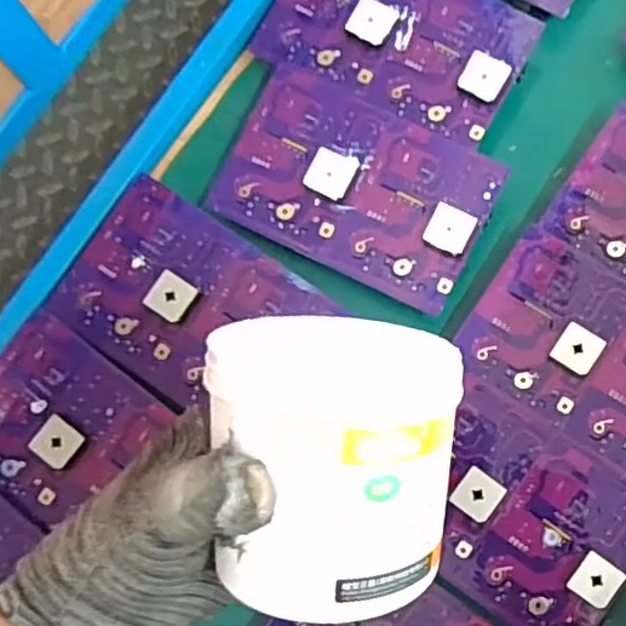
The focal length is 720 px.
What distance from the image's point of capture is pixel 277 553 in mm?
258

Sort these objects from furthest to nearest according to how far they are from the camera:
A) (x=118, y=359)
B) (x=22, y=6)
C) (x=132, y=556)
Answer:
(x=118, y=359) → (x=22, y=6) → (x=132, y=556)

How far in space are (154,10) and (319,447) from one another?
0.86 metres

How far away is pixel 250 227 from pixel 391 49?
0.588 ft

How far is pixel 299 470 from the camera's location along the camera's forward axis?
0.25 meters

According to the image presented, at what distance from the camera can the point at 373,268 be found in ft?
1.81

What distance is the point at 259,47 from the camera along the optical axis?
64.2cm

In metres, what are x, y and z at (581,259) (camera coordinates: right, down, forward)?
(0.198, -0.040, 0.509)

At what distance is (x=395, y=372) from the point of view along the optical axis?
279mm

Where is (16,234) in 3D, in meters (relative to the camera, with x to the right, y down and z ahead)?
(-0.315, -0.076, 0.941)

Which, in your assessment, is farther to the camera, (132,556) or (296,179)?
(296,179)

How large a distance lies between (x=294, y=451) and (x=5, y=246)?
763mm

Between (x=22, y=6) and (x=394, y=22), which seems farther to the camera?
(x=394, y=22)

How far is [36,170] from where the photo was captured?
96.0 cm

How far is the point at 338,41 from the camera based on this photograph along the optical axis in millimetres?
617

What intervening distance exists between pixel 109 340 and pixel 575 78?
41.5cm

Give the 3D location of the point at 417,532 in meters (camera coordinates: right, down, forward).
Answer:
(0.039, 0.083, 0.261)

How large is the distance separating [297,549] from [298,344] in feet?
0.26

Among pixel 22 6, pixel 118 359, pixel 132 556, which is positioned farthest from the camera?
pixel 118 359

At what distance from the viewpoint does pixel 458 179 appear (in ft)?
1.81

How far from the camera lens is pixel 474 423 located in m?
0.49

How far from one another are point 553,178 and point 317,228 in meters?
0.19
